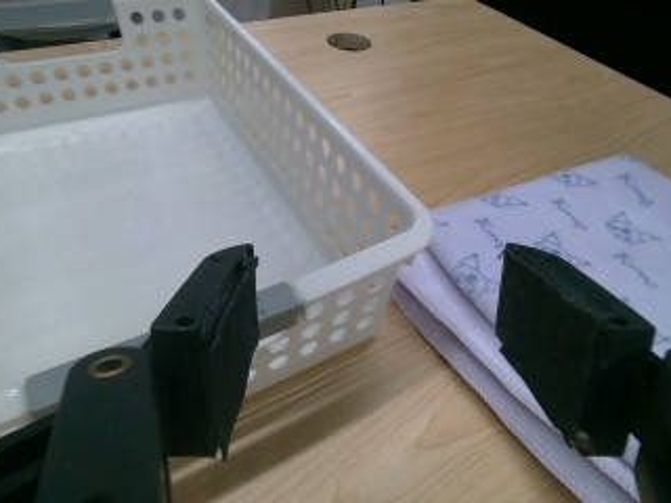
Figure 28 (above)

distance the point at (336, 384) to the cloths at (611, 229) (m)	0.192
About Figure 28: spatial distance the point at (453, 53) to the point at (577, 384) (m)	0.491
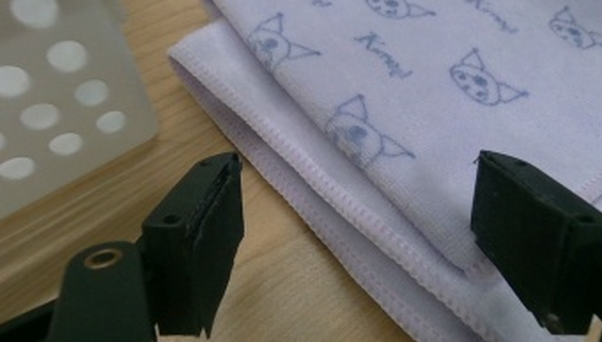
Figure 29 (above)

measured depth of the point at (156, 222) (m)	0.069
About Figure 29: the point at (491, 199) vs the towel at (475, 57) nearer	point at (491, 199)
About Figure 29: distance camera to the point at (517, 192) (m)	0.077
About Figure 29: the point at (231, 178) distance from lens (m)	0.091
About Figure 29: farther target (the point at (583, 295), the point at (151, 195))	point at (151, 195)
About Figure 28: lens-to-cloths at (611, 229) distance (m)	0.275
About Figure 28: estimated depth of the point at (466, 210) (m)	0.269
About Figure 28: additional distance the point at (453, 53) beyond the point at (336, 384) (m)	0.277
